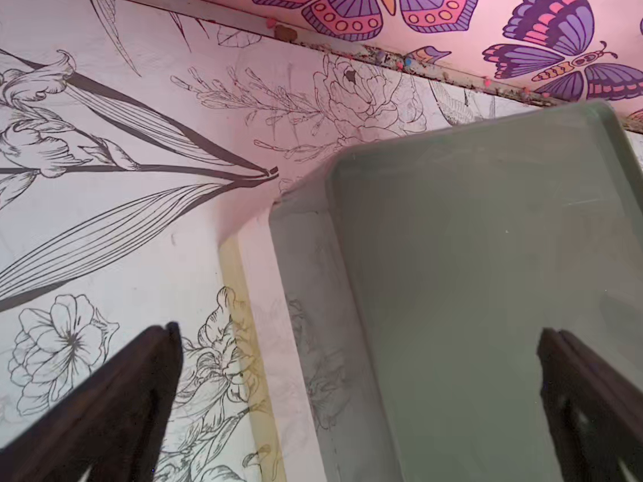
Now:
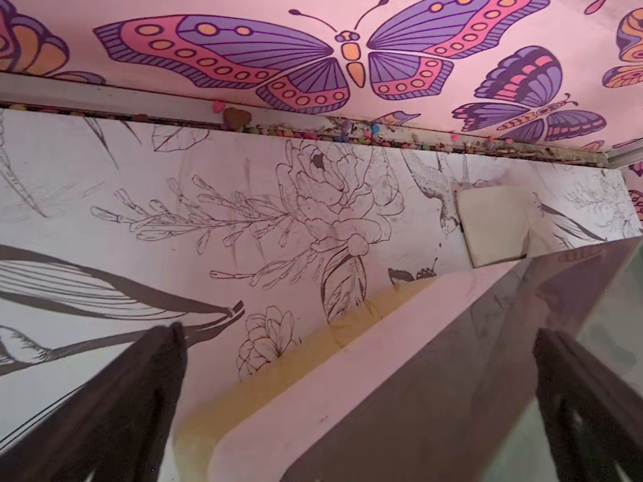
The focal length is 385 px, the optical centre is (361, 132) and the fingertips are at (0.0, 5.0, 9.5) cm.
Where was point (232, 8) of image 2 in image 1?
out of view
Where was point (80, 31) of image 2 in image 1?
out of view
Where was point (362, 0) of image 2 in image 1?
out of view
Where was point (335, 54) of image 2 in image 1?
out of view
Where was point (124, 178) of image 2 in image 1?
[195, 59]
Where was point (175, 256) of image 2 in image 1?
[228, 123]
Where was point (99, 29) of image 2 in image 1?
out of view
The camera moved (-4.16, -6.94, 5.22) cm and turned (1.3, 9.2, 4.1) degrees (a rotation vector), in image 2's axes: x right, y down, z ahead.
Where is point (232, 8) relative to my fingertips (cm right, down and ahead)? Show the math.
Match in image 1: out of view, so can't triangulate
Depth ~ 24.6 cm
Right of the camera ~ -8.2 cm
Down from the camera ~ -7.4 cm
From the fingertips = (right, down, depth) - fingertips = (-8.2, -7.4, 24.6) - (0.0, 5.0, 9.5) = (-8.2, -12.4, 15.1) cm
Between the fingers? no
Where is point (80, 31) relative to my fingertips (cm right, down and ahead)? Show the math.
Match in image 1: out of view, so can't triangulate
Depth ~ 23.7 cm
Right of the camera ~ -17.3 cm
Down from the camera ~ -5.8 cm
From the fingertips = (right, down, depth) - fingertips = (-17.3, -5.8, 23.7) - (0.0, 5.0, 9.5) = (-17.3, -10.8, 14.2) cm
Between the fingers? no
